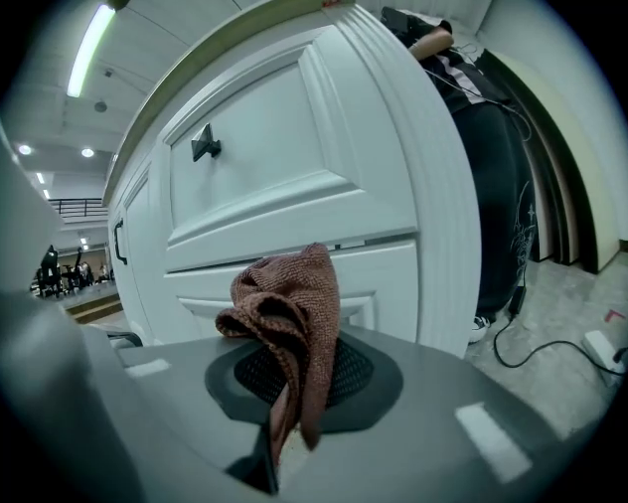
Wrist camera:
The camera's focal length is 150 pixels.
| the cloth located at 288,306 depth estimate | 0.077 meters. |
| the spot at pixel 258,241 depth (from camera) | 0.108 meters. |
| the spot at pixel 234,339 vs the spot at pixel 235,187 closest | The spot at pixel 234,339. |
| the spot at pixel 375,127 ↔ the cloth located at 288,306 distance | 0.122 meters. |
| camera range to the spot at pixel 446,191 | 0.072 meters. |
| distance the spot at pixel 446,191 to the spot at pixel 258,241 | 0.134 meters. |
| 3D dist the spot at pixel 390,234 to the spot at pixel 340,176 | 0.048 meters. |
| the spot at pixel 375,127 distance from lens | 0.076 meters. |
